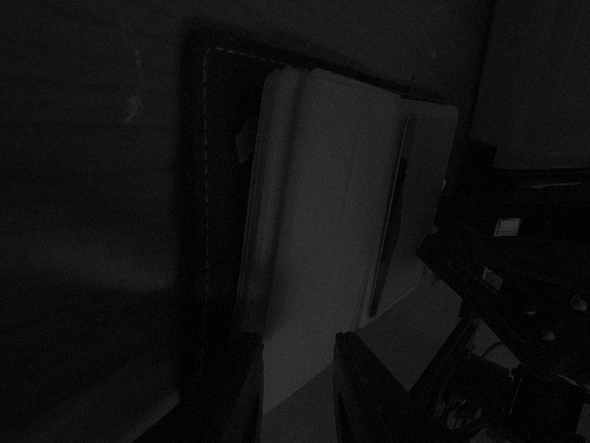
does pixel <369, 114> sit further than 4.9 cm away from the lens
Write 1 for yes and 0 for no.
1
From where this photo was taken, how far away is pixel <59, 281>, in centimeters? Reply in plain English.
Somewhere near 6.0 cm.
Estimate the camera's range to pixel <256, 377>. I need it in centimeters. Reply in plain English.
Somewhere near 8.4 cm.
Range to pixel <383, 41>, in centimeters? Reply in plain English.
Roughly 12.4 cm.
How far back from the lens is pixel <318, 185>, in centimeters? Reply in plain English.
Around 9.1 cm.
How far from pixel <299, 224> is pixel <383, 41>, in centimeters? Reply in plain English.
7.8 cm
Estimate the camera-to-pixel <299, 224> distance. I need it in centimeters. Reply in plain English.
I'd say 8.9 cm.
